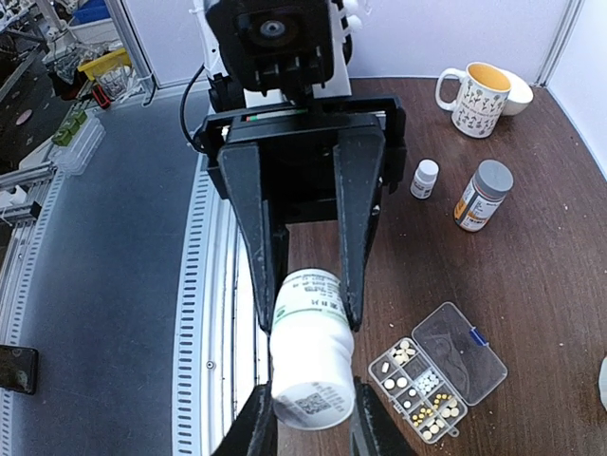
Query: What's the small white bottle located at (425, 178)'s width in inches? Digits only.
Result: 1.4
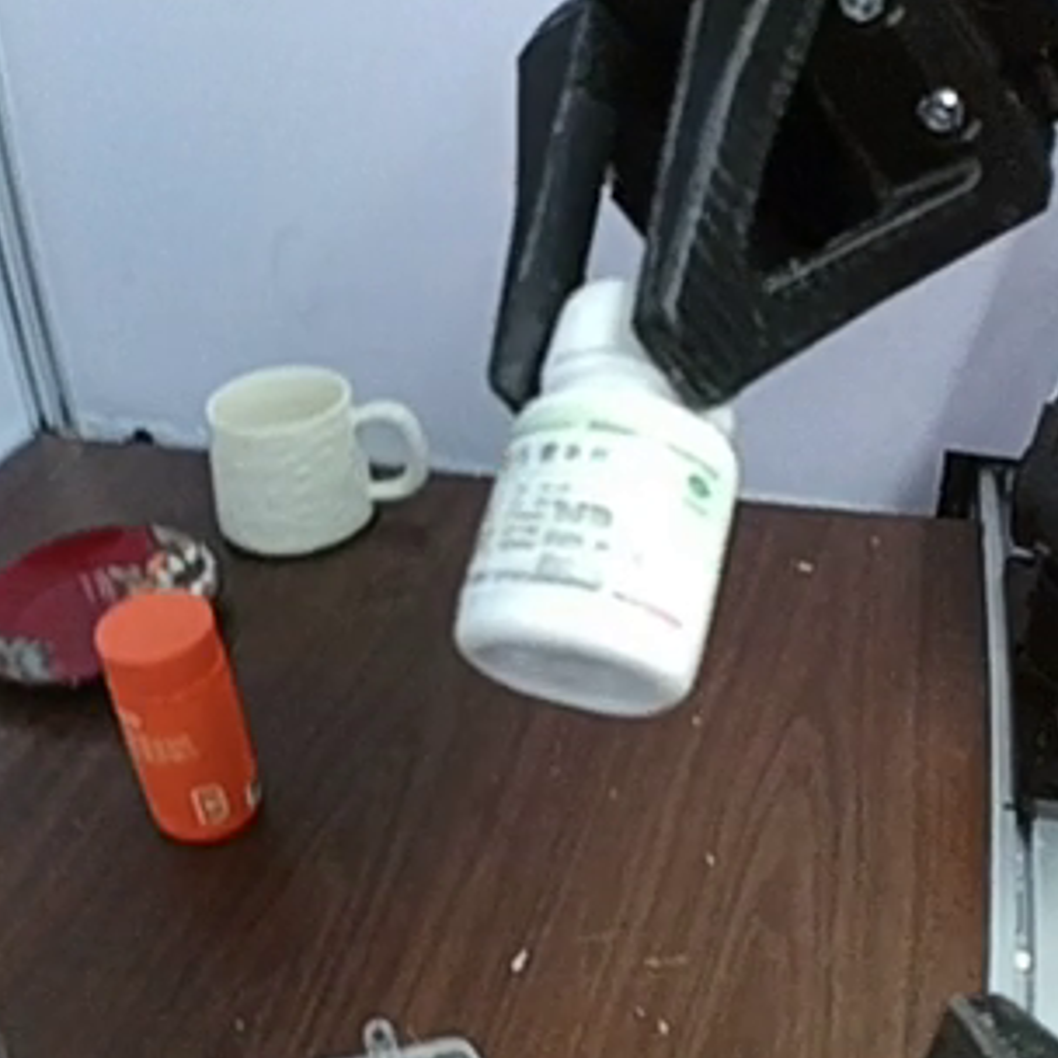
Query: What's the orange bottle located at (175, 718)'s width in inches? Digits only.
Result: 2.1
